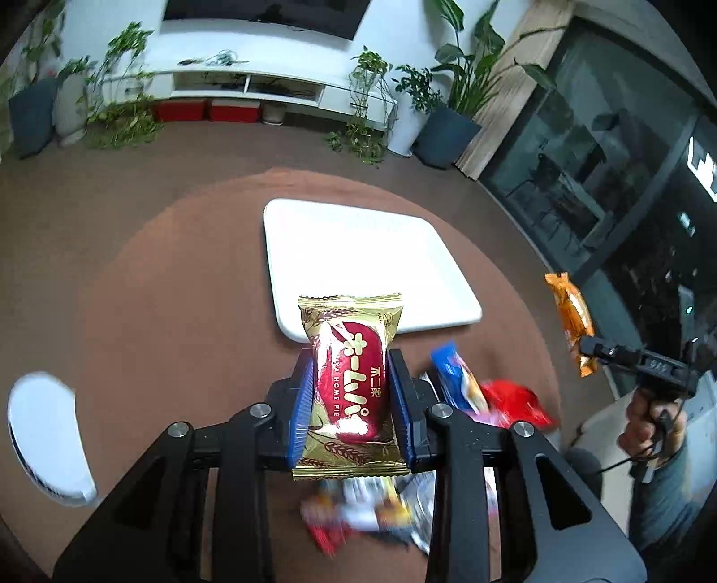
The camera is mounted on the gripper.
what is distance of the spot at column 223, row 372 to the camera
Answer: 23.2 centimeters
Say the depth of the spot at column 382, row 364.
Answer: 11.6 centimeters
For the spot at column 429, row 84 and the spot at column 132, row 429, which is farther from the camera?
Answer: the spot at column 429, row 84
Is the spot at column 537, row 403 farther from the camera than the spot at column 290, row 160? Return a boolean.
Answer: false
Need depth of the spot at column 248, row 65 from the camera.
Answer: 131.5 centimeters
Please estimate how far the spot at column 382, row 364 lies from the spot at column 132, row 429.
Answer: 22.5 centimeters
